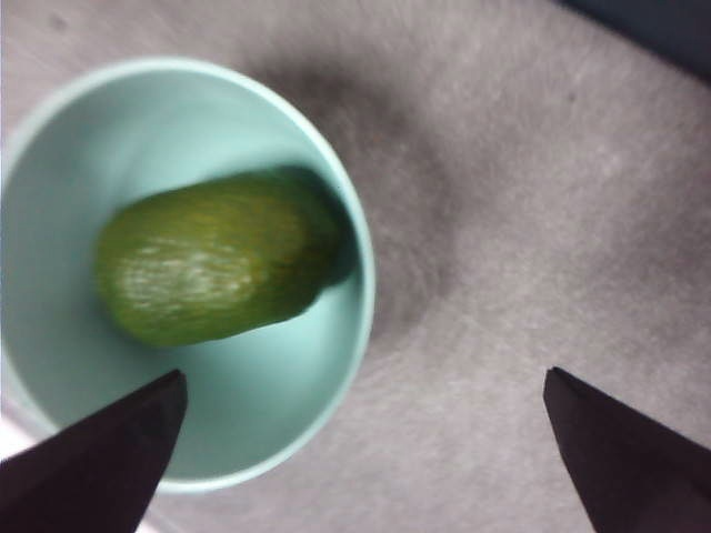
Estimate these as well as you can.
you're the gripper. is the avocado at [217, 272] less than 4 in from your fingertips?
yes
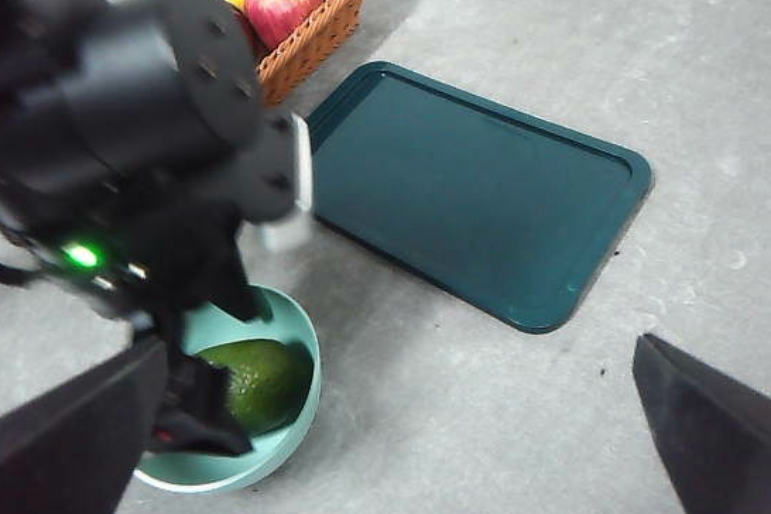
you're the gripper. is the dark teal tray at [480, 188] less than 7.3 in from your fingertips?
no
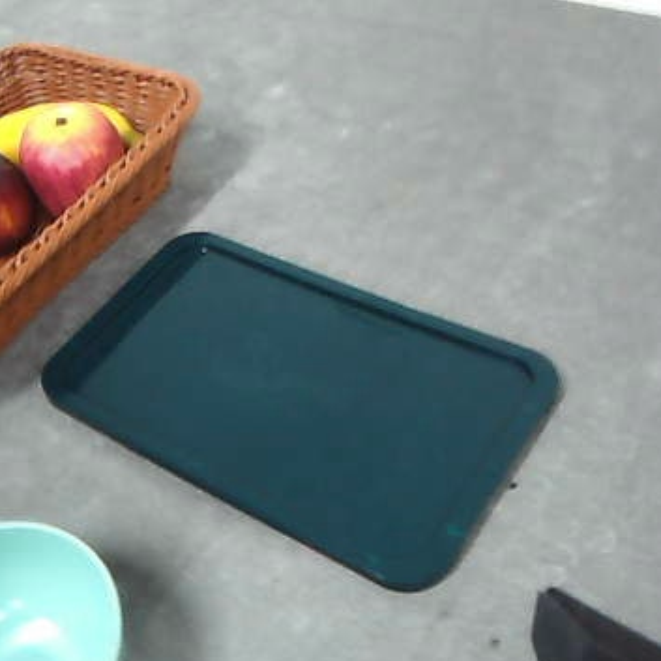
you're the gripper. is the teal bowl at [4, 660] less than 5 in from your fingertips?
no
